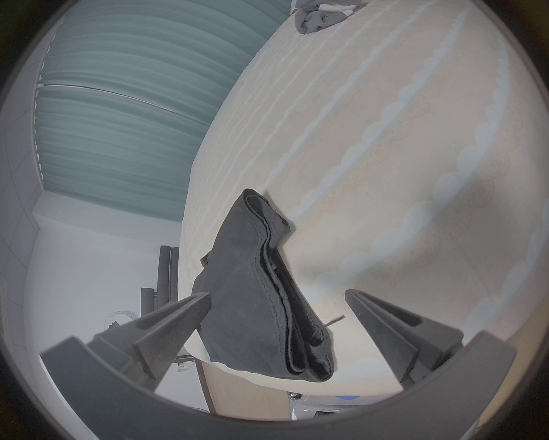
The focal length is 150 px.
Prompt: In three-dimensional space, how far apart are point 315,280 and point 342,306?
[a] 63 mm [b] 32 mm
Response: b

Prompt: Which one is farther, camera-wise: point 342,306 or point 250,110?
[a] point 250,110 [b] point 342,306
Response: a

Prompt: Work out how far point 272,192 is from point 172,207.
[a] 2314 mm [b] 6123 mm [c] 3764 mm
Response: a

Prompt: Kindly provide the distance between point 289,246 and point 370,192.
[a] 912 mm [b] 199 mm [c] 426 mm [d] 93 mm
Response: d

